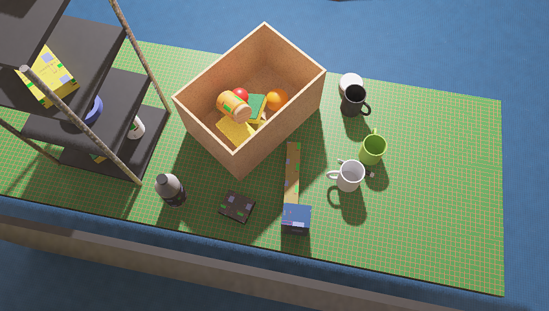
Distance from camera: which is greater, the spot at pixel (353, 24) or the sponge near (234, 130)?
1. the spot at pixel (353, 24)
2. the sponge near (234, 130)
1
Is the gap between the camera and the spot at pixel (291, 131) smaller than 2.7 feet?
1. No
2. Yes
1
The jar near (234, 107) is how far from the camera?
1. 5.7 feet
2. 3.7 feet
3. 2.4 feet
2
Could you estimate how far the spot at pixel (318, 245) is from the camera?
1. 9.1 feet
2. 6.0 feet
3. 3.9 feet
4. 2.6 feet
3
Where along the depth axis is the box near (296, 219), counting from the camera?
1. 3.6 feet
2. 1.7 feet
1
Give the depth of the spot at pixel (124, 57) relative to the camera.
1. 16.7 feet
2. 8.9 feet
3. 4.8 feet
3
